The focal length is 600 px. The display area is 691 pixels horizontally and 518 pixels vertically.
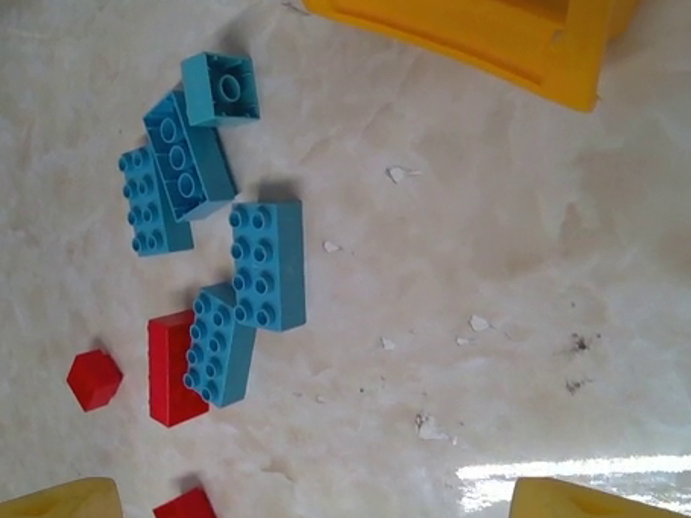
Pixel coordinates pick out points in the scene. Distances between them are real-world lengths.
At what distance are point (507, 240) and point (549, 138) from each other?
0.04m

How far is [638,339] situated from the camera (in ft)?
0.70

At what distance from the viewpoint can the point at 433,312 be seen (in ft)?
0.86

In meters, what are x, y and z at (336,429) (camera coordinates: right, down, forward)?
(-0.005, 0.088, 0.306)

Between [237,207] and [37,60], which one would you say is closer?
[237,207]

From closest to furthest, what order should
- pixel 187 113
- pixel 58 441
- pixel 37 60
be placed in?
pixel 187 113 < pixel 37 60 < pixel 58 441

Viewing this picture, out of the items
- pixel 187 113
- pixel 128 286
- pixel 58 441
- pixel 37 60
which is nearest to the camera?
pixel 187 113

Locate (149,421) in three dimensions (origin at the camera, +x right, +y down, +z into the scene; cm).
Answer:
(-13.9, 11.6, 41.3)

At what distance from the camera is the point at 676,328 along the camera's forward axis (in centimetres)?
20.7

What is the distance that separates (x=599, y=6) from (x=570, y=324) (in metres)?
0.12

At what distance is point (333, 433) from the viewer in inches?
12.13

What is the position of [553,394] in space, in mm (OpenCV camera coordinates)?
(81, 53, 235)

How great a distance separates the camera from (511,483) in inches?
9.87

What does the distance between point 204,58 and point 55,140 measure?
216 millimetres

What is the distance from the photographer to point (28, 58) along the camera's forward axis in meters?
0.45

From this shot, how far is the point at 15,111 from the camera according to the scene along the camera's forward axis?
47.0 cm

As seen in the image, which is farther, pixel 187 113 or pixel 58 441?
pixel 58 441

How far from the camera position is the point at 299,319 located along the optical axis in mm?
305

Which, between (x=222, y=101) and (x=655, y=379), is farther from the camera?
(x=222, y=101)

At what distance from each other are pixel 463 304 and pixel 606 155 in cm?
8.0

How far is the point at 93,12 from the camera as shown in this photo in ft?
1.27

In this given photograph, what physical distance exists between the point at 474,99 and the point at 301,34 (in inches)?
3.78

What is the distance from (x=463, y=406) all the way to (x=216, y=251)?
0.17 metres
